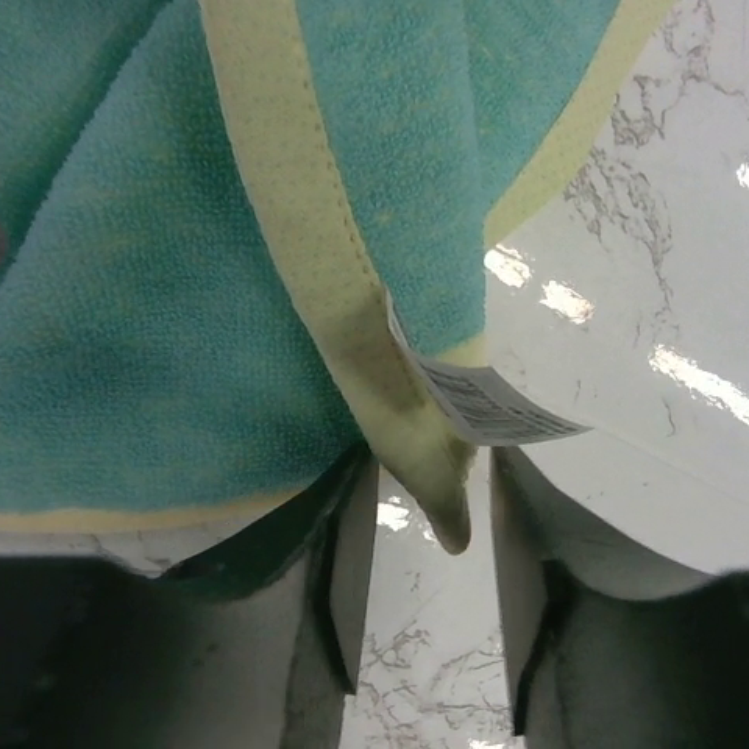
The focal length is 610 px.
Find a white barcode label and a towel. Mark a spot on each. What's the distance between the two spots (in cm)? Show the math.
White barcode label: at (489, 412), depth ~ 10.9 cm
Towel: at (184, 194), depth ~ 11.1 cm
Offset in the image plane ~ 6.8 cm
Depth offset = 11.1 - 10.9 = 0.2 cm
Distance = sqrt(offset in the image plane**2 + depth offset**2) = sqrt(6.8**2 + 0.2**2) = 6.8 cm
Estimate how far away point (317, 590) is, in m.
0.074
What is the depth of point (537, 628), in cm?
7.1
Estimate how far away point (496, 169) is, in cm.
13.8
